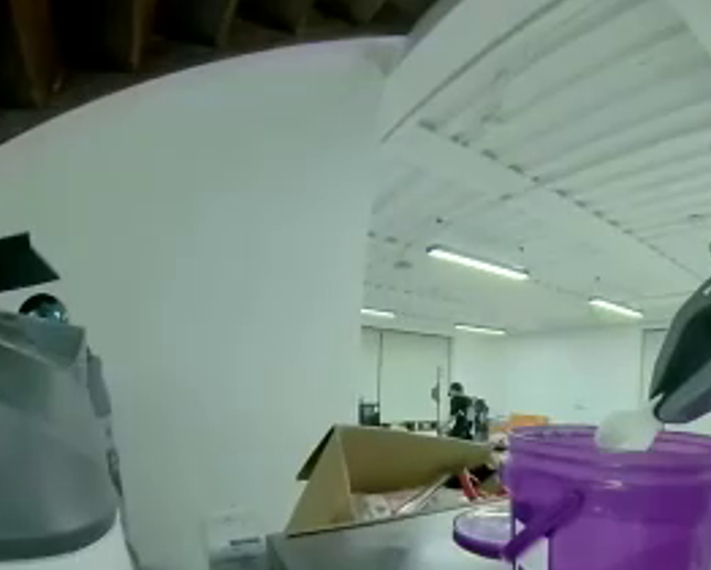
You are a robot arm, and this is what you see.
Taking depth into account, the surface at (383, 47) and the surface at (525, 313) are 12.0 ft apart.
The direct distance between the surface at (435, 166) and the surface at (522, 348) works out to 9.6 ft.
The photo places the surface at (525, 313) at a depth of 15.2 ft.
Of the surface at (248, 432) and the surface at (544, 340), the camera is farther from the surface at (544, 340).
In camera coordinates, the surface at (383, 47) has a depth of 5.9 ft.
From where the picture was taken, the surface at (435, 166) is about 8.9 ft away.
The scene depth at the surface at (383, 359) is 15.6 ft.
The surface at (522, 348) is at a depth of 15.5 ft.
